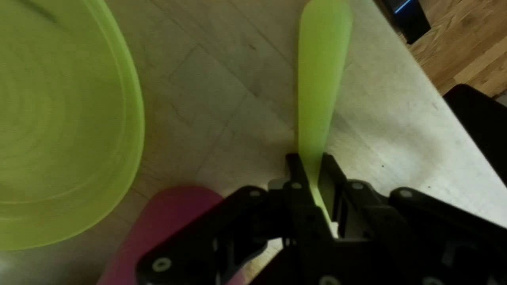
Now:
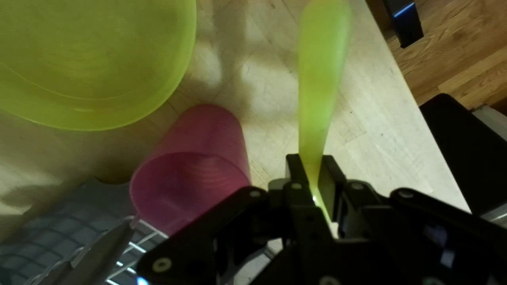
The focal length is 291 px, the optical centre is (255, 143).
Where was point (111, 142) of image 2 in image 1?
[73, 244]
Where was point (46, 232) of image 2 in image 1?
out of view
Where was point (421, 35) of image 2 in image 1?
[428, 27]
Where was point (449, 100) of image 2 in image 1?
[469, 90]
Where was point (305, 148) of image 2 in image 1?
moved
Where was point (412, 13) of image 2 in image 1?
[414, 6]
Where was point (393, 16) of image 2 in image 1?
[394, 12]
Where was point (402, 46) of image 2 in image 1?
[409, 42]
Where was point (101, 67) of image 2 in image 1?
[35, 161]
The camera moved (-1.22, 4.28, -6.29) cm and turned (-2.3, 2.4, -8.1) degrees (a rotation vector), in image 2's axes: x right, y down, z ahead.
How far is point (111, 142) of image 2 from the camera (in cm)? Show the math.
In image 1: (73, 244)
Lens distortion: small
Without the rotation = (73, 244) rotated by (2.3, -2.4, 8.1) degrees = (46, 206)
Shift in x = 46 - 111 = -65 px
Pixels from centre = 46 - 255 = -209 px
Depth = (focal length × move right - pixels from centre × move ahead) / shift = (291 × (-1.22) - (-209) × (-6.29)) / (-65) = (-355.02 - 1314.61) / (-65) = -1669.63 / (-65) = 25.7 cm
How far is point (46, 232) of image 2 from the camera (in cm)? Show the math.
In image 1: out of view, so can't triangulate
Depth ≈ 29.0 cm
